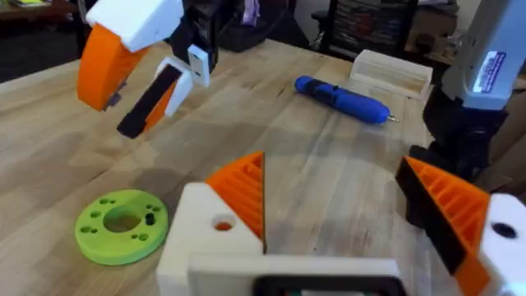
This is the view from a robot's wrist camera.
Of the blue screwdriver at x=343, y=99 and the lime-green round disc at x=122, y=226, which has the smaller depth?
(1) the blue screwdriver (2) the lime-green round disc
(2) the lime-green round disc

Hey, how wide's the blue screwdriver at x=343, y=99?
(1) 0.029 meters (2) 0.045 meters
(2) 0.045 meters

Compute the real length of the blue screwdriver at x=343, y=99.
(1) 0.223 meters (2) 0.431 meters
(1) 0.223 meters

The blue screwdriver at x=343, y=99 is how far from the lime-green round disc at x=122, y=226?
(1) 0.451 meters (2) 0.322 meters
(1) 0.451 meters

